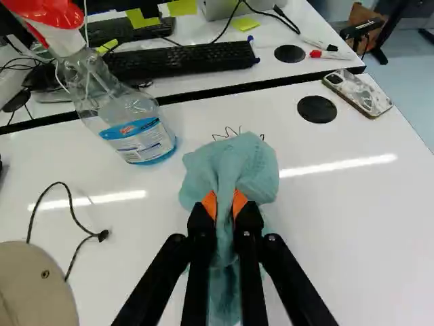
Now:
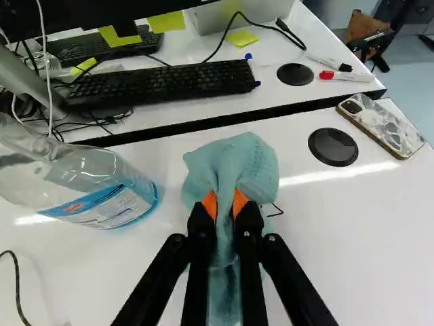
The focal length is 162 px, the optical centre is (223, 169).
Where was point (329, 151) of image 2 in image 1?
[314, 112]
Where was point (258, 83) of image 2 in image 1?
[258, 59]
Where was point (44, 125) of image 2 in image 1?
[79, 92]
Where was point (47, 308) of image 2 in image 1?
[92, 220]
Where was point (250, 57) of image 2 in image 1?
[252, 39]
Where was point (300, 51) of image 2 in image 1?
[295, 34]
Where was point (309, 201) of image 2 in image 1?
[295, 147]
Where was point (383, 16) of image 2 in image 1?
[383, 9]
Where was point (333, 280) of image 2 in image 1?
[309, 198]
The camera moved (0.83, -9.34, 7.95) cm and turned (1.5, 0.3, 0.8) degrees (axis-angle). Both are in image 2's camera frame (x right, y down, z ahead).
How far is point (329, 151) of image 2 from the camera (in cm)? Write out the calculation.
Match in image 1: (314, 112)
Lens distortion: small
Without the rotation = (314, 112) rotated by (-1.5, -0.3, -0.8) degrees = (311, 116)
Parallax in y = 116 − 151 = -35 px
Pixels from centre = 116 − 169 = -53 px
Depth = (focal length × move down − pixels from centre × move ahead) ÷ parallax = (162 × (-9.34) − (-53) × 7.95) ÷ (-35) = (-1513.08 − (-421.35)) ÷ (-35) = -1091.73 ÷ (-35) = 31.2 cm
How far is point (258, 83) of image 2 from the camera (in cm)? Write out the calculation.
Match in image 1: (258, 59)
Lens distortion: small
Without the rotation = (258, 59) rotated by (-1.5, -0.3, -0.8) degrees = (255, 65)
Parallax in y = 65 − 83 = -18 px
Pixels from centre = 65 − 169 = -104 px
Depth = (focal length × move down − pixels from centre × move ahead) ÷ parallax = (162 × (-9.34) − (-104) × 7.95) ÷ (-18) = (-1513.08 − (-826.8)) ÷ (-18) = -686.28 ÷ (-18) = 38.1 cm
